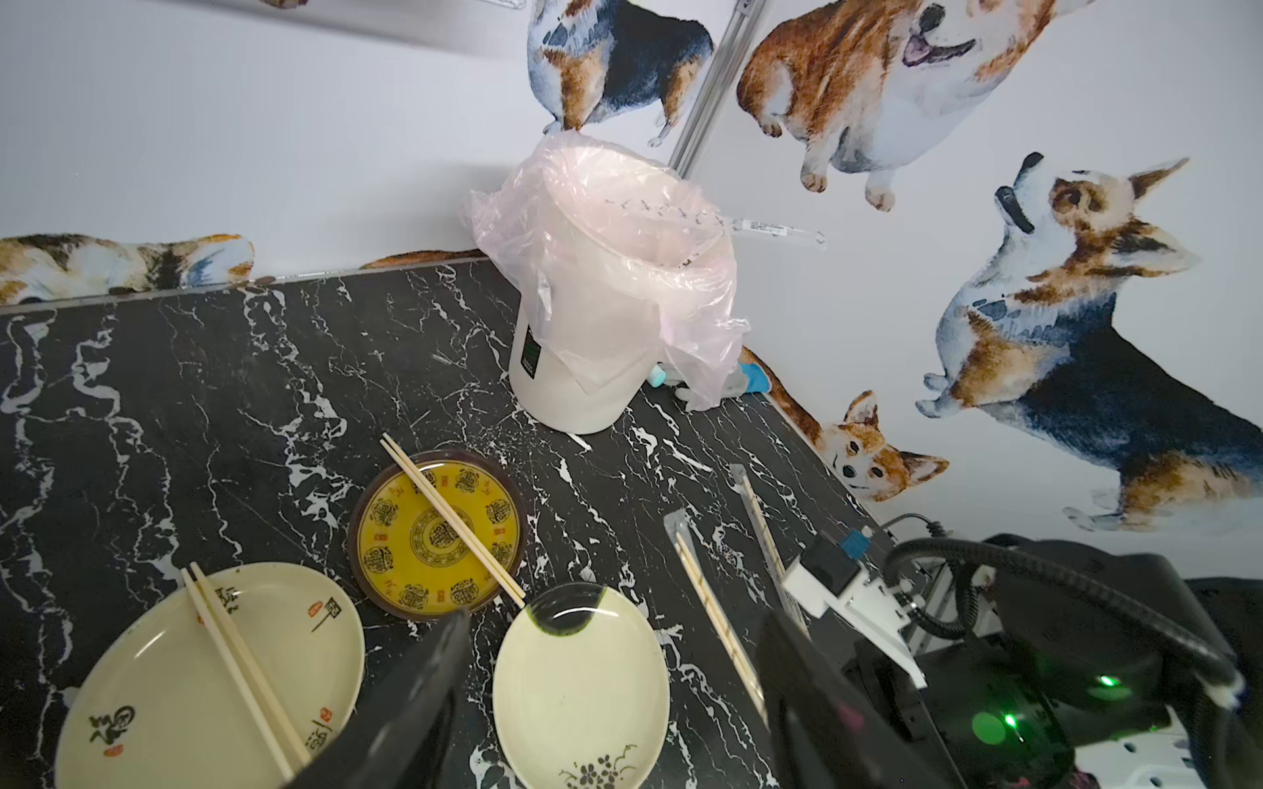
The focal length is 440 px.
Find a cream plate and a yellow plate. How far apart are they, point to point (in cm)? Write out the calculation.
Cream plate: at (581, 692), depth ≈ 36.1 cm
Yellow plate: at (418, 571), depth ≈ 37.2 cm
Gap across the image ≈ 16.4 cm
Depth gap = 37.2 − 36.1 = 1.1 cm
Distance = √(gap across the image² + depth gap²) = √(16.4² + 1.1²) = 16.4 cm
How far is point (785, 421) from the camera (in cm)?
68.8
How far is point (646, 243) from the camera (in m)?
0.436
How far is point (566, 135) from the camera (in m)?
0.424
